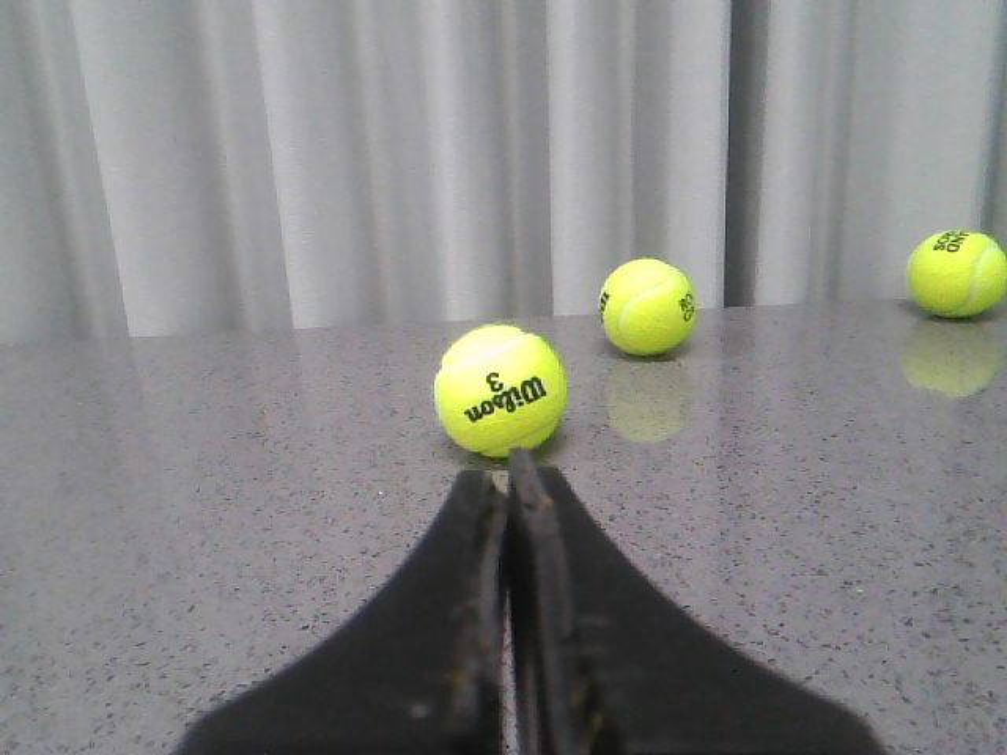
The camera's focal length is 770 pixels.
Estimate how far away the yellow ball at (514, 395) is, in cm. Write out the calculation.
True size: about 6.5 cm
Opposite edges: (439, 370), (562, 411)
Size in the image = sqrt((562 - 439)^2 + (411 - 370)^2) = 130 px
Distance from the camera = focal length * true size / size in the image = 770 * 6.5 / 130 = 38.5 cm
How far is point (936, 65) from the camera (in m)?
0.623
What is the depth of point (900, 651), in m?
0.248
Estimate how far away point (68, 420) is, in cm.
50.1
